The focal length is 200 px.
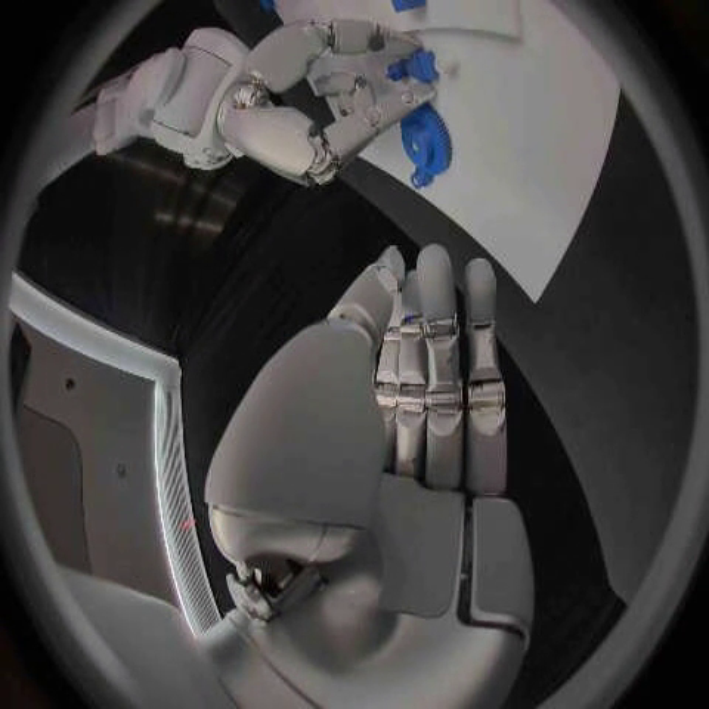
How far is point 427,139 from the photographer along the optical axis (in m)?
0.127
